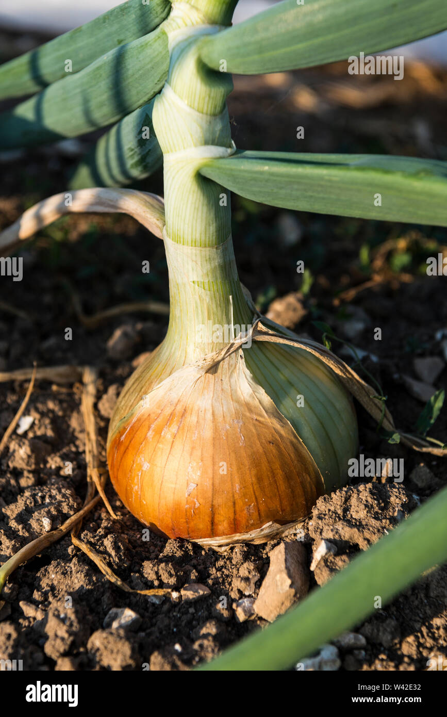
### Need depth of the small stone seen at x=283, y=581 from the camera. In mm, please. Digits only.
319

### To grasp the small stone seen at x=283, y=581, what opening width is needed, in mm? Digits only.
15

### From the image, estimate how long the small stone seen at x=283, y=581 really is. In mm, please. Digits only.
29

